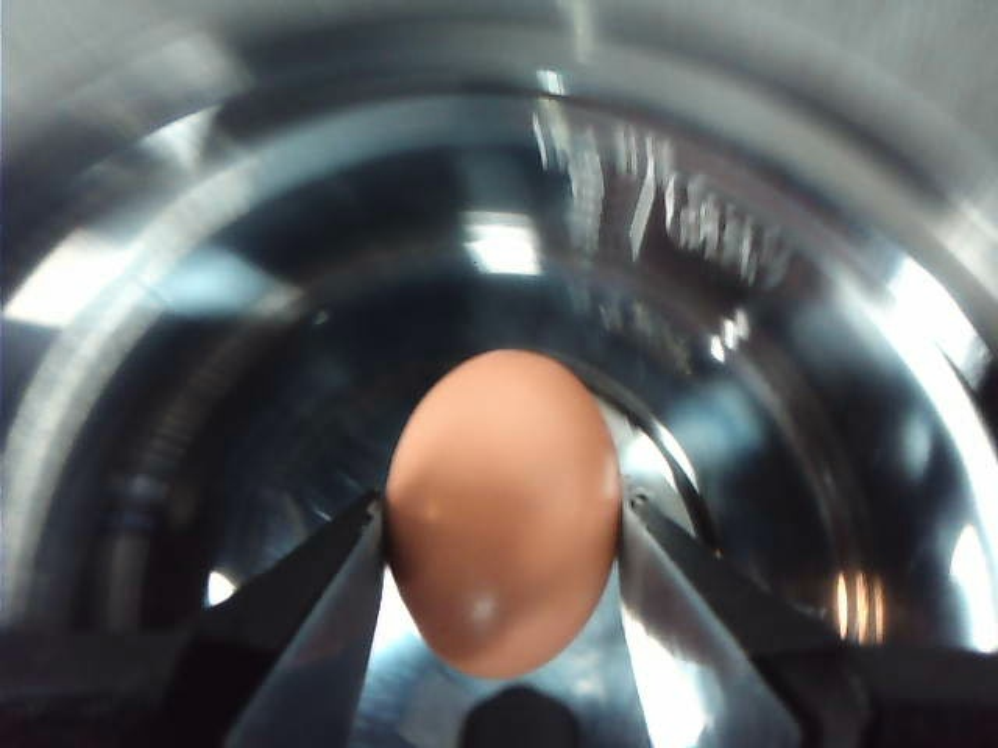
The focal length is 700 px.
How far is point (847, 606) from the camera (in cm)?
15.4
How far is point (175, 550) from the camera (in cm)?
18.1
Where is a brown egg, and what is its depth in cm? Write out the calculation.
Location: (504, 482)
Endpoints: (503, 351), (503, 677)
Size in the image = 677 - 351 = 326 px
True size ~ 5.5 cm
Distance = focal length * true size / size in the image = 700 * 5.5 / 326 = 11.8 cm
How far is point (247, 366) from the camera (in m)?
0.18
